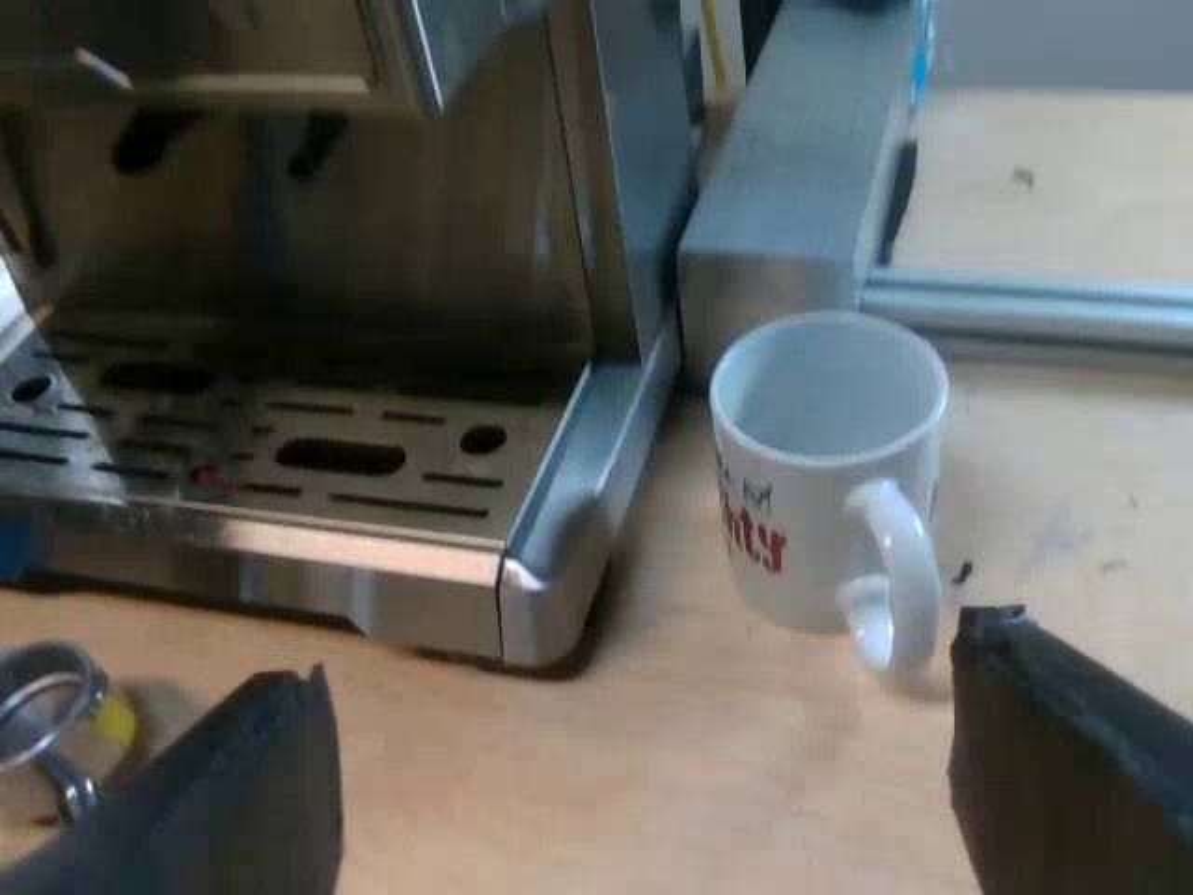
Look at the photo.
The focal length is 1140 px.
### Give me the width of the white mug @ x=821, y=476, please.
The white mug @ x=821, y=476: about 3.0 in.

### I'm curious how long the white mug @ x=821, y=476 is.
That's around 4.8 in.

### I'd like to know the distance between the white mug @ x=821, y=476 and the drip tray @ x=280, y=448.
Straight line: 8.9 in.

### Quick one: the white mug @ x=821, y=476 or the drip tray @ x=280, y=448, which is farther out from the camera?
The drip tray is further.

